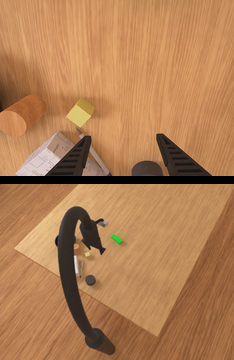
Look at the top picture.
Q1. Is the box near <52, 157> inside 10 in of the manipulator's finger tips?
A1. Yes

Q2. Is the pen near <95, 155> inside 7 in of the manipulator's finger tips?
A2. Yes

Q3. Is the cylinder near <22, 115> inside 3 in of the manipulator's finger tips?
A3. No

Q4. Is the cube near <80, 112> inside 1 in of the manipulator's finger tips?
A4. No

